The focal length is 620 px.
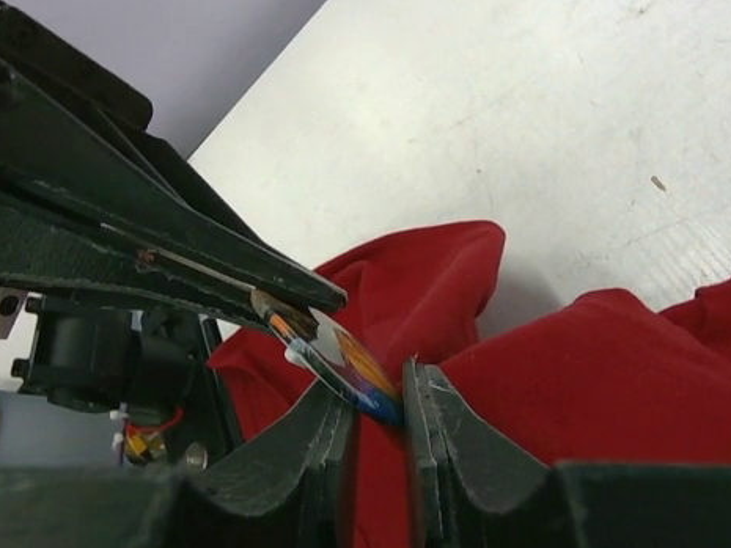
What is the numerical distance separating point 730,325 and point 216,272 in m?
0.255

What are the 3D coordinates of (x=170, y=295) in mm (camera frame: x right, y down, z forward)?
(-40, 5, 130)

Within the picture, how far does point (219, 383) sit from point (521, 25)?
14.81 inches

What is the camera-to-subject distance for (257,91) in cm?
64.4

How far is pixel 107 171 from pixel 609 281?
300mm

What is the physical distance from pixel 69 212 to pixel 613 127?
34.2 cm

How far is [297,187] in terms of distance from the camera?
1.820 ft

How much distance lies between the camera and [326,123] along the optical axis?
557 millimetres

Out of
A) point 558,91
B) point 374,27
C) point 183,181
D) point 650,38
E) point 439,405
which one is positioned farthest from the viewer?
point 374,27

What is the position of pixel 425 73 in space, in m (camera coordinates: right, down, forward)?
(0.048, -0.162, 0.498)

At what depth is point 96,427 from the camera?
64.0 cm

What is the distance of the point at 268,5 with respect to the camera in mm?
652

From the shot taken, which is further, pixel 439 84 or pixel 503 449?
pixel 439 84

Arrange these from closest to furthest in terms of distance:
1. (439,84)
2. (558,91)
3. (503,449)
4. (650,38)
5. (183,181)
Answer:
(503,449), (183,181), (650,38), (558,91), (439,84)

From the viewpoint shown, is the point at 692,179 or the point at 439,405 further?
the point at 692,179

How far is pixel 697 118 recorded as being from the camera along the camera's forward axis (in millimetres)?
347

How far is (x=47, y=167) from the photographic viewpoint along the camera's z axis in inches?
4.61

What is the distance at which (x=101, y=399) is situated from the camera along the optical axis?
0.484m

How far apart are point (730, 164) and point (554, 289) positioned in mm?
117

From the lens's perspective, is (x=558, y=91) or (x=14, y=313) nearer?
(x=14, y=313)

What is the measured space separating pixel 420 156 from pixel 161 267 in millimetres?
367

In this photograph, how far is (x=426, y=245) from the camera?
0.406m

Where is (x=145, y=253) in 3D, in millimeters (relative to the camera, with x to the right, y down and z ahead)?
(-45, -4, 127)
